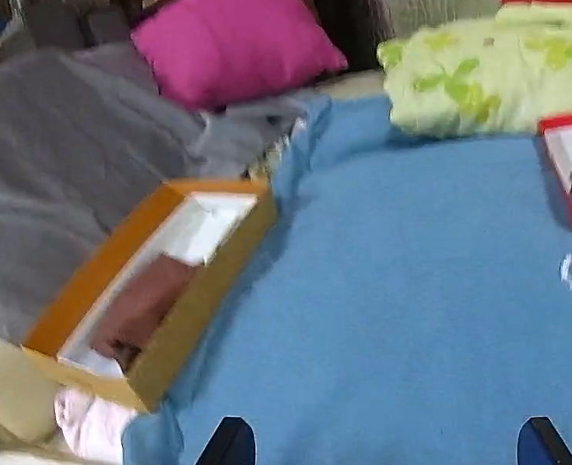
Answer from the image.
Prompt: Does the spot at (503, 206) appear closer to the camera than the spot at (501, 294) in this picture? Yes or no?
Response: No

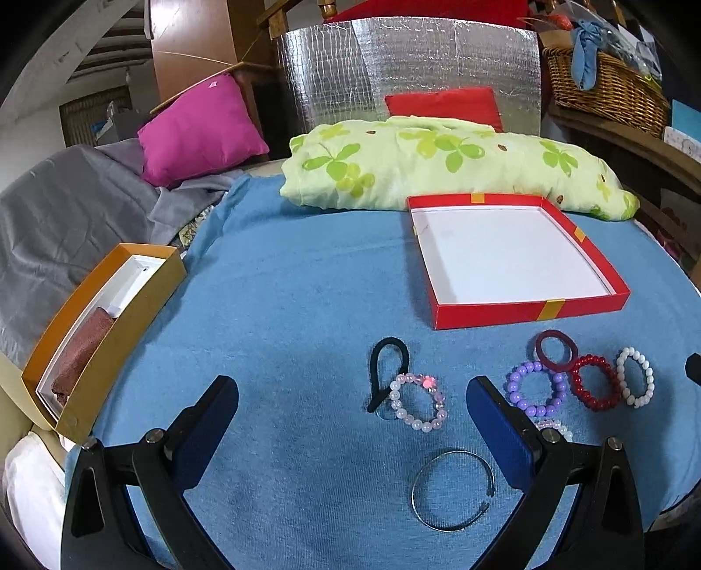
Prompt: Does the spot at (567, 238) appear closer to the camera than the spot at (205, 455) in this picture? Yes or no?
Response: No

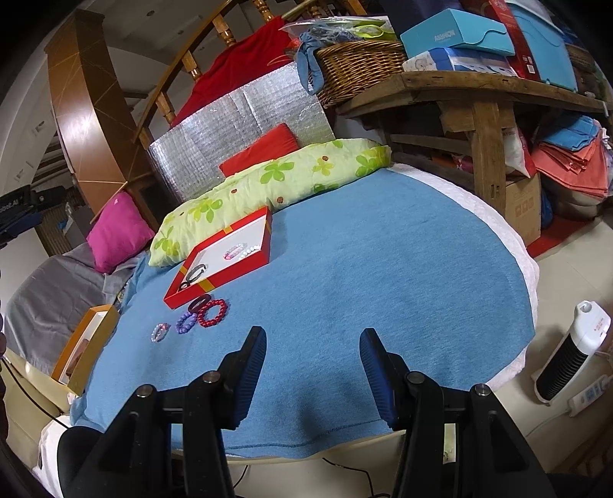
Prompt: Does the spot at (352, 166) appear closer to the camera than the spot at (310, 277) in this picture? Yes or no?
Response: No

